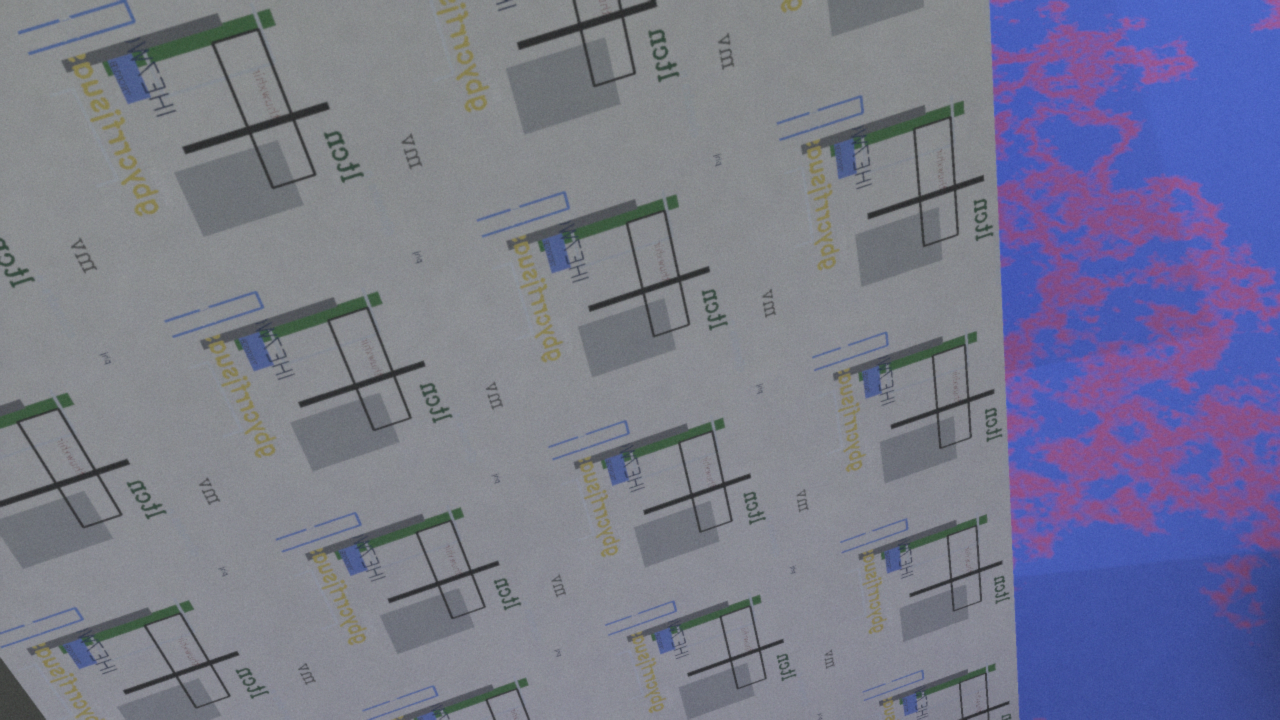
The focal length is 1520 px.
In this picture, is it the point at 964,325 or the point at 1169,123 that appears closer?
the point at 964,325

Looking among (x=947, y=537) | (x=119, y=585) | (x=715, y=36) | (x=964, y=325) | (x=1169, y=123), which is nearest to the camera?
(x=715, y=36)

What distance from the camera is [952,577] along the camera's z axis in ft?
1.130

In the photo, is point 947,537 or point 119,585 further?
point 947,537

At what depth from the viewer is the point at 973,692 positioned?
0.374m

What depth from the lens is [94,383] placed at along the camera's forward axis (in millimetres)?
251

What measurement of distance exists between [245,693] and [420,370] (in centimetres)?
8.4

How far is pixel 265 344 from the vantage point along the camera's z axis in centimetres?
25.6

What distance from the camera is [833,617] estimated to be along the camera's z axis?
34.1 centimetres

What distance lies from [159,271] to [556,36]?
0.073 meters

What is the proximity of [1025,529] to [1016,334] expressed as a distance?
0.281 feet

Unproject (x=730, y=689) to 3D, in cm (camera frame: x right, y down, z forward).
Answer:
(2.1, 7.5, 34.6)

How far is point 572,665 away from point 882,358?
9.5 centimetres

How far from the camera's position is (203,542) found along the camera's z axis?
0.278m

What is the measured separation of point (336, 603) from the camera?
296mm

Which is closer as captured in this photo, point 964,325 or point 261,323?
point 261,323

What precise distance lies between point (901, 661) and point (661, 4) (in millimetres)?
183

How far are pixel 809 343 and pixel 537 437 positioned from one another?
5.5 cm

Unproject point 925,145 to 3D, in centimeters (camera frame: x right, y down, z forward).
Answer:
(5.1, -3.8, 26.9)

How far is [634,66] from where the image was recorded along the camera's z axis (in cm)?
24.4

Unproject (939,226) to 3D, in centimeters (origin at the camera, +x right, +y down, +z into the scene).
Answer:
(5.5, -2.5, 28.1)

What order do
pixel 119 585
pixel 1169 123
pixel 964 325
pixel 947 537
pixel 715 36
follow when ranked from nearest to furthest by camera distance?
pixel 715 36, pixel 119 585, pixel 964 325, pixel 947 537, pixel 1169 123

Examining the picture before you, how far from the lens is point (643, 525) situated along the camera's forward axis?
0.307 metres
